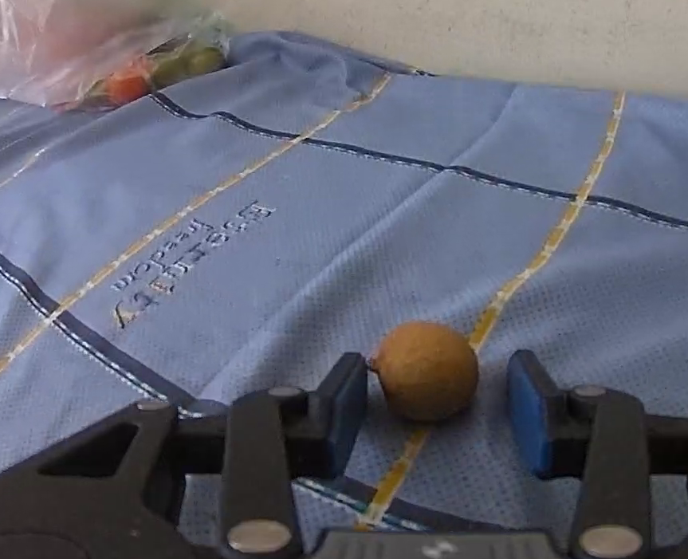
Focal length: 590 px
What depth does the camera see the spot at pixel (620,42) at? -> 279 mm
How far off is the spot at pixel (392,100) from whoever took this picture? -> 340 mm
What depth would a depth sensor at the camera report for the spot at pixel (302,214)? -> 253 mm
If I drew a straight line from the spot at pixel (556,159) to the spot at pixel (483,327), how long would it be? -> 123 mm
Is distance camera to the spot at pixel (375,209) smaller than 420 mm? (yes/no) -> yes
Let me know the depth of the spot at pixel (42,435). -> 172 mm
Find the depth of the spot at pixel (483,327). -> 180 mm
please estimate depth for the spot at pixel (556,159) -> 263 mm
